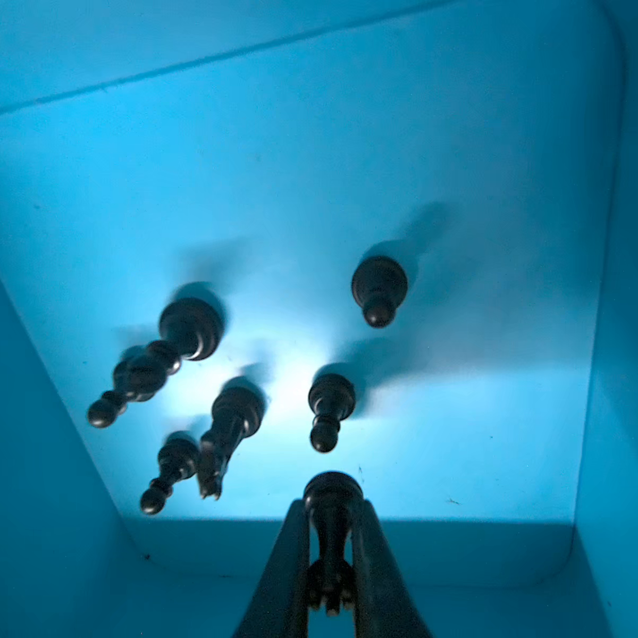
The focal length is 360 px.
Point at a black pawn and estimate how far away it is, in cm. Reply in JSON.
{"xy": [333, 395], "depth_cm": 11.4}
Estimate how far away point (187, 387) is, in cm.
12.8
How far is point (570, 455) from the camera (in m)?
0.12
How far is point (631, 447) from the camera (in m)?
0.09
